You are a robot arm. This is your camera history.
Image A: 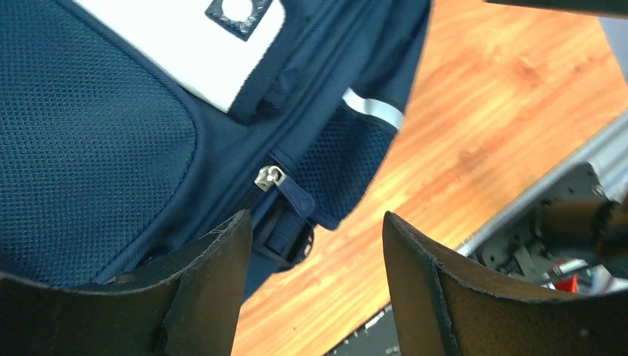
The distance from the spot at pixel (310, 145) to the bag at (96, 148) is 10 cm.
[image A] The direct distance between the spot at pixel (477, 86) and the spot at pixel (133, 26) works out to 33 cm.
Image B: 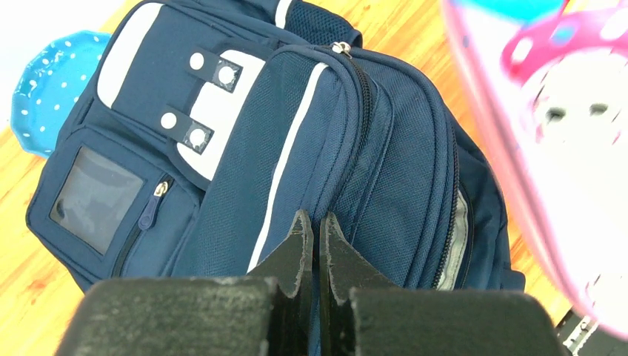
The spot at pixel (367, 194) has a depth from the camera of 14 cm.
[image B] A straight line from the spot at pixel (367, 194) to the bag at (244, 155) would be 7 cm long.
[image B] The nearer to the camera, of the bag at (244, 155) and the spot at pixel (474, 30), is the spot at pixel (474, 30).
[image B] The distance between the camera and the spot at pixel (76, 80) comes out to 47 cm.
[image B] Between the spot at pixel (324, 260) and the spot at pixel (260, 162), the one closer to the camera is the spot at pixel (324, 260).
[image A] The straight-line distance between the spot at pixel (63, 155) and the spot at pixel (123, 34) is 6 cm.
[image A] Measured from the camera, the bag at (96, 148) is 14 cm away.
